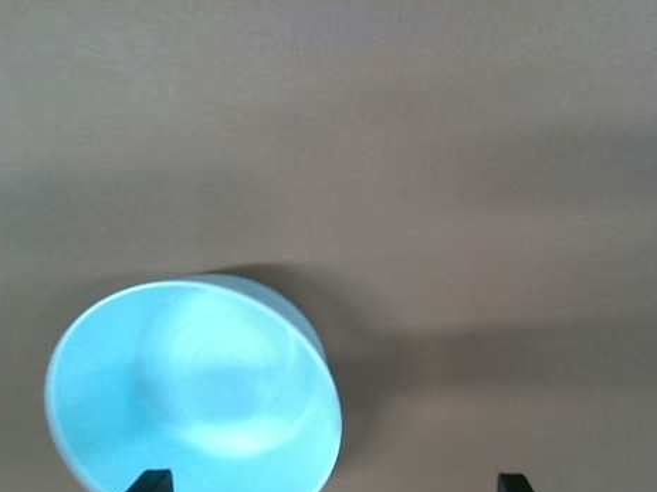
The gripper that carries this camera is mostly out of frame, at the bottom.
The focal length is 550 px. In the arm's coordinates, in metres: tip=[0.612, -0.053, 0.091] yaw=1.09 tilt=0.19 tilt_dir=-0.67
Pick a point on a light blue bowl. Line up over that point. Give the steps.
Light blue bowl: pixel (197, 376)
Going straight down, the gripper lands at: (358, 351)
Error right in the picture ≈ -0.077 m
Error up in the picture ≈ -0.013 m
Picture right, in the arm's axes = (cos(yaw), sin(yaw)) = (cos(1.09), sin(1.09)) = (0.462, 0.887)
Picture up, in the arm's axes = (-sin(yaw), cos(yaw)) = (-0.887, 0.462)
Move = error right * picture right + error up * picture up = -0.077 * (0.462, 0.887) + (-0.013) * (-0.887, 0.462) = (-0.024, -0.074) m
Target = tip + move = (0.612, -0.053) + (-0.024, -0.074) = (0.588, -0.127) m
Distance to move = sqrt((-0.024)^2 + (-0.074)^2) = 0.078 m
Lined up before moving (within 0.02 m)? 0.078 >= 0.02, so no
